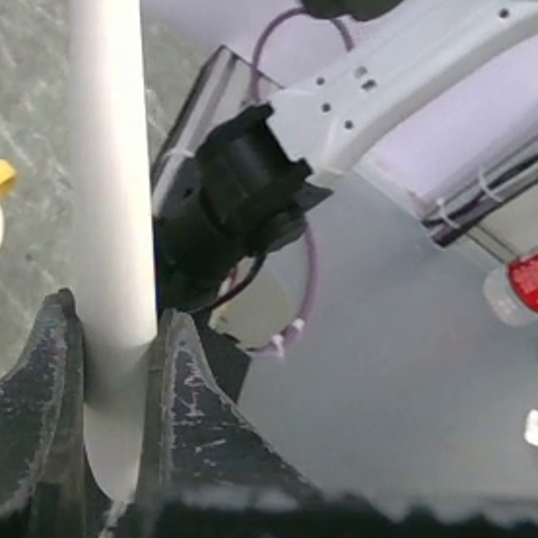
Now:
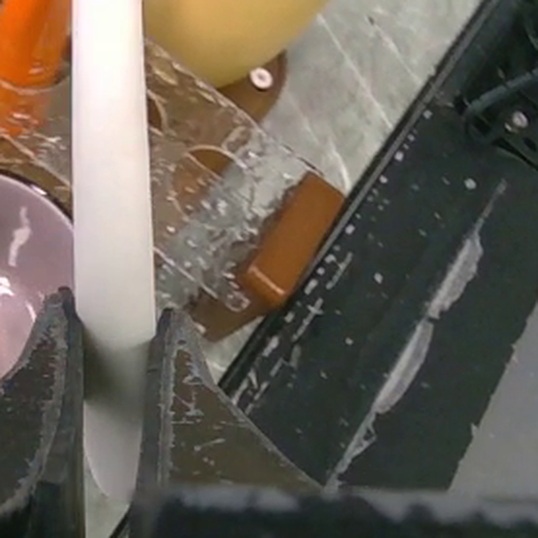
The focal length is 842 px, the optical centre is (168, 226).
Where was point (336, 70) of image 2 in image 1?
[2, 309]
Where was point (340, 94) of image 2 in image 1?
[8, 330]
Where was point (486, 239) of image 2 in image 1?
hidden
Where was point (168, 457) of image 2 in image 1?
on the gripper
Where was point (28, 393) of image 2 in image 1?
on the gripper
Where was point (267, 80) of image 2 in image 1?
out of view
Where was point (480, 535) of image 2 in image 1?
on the gripper
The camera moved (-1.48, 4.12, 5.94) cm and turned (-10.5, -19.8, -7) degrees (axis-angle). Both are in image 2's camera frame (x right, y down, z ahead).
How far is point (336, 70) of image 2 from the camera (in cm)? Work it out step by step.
In image 1: (2, 309)
Lens distortion: small
Corrected for the turn = (2, 309) rotated by (10.5, 19.8, 7) degrees = (297, 150)
Parallax in y = 150 - 70 = 80 px
Pixels from centre = 150 - 226 = -76 px
Depth = (focal length * move down - pixels from centre * move ahead) / parallax = (842 * 4.12 - (-76) * 5.94) / 80 = (3469.04 - (-451.44)) / 80 = 3920.48 / 80 = 49.0 cm
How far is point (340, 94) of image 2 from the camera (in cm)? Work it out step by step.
In image 1: (8, 330)
Lens distortion: small
Corrected for the turn = (8, 330) rotated by (10.5, 19.8, 7) degrees = (300, 172)
Parallax in y = 172 - 94 = 78 px
Pixels from centre = 172 - 226 = -54 px
Depth = (focal length * move down - pixels from centre * move ahead) / parallax = (842 * 4.12 - (-54) * 5.94) / 78 = (3469.04 - (-320.76)) / 78 = 3789.8 / 78 = 48.6 cm
